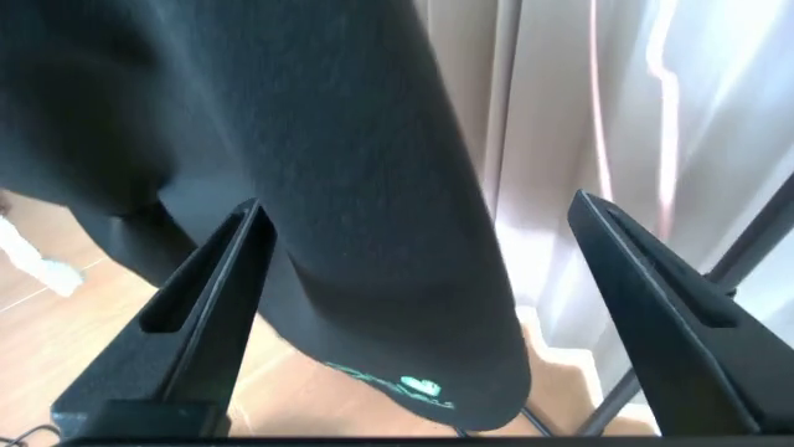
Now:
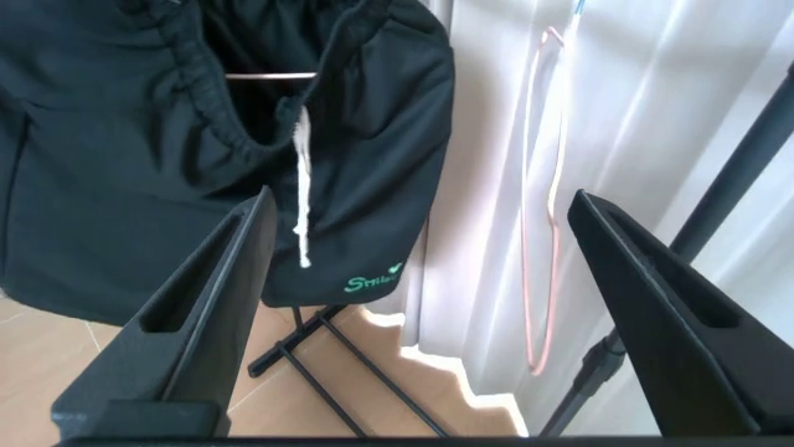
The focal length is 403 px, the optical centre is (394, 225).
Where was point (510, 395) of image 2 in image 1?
[586, 350]
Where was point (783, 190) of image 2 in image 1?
out of view
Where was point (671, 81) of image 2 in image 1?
out of view
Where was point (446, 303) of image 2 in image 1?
[518, 249]
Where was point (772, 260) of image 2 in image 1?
out of view
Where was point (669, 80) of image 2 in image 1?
out of view
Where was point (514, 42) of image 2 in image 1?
out of view
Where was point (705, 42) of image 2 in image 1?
out of view
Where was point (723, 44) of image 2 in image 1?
out of view
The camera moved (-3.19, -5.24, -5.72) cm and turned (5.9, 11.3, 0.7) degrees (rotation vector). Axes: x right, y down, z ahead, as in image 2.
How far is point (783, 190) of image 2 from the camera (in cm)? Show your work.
Match in image 1: out of view, so can't triangulate
Depth by eye ≈ 49.5 cm
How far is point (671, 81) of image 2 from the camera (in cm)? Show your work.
Match in image 1: out of view, so can't triangulate
Depth by eye ≈ 51.0 cm
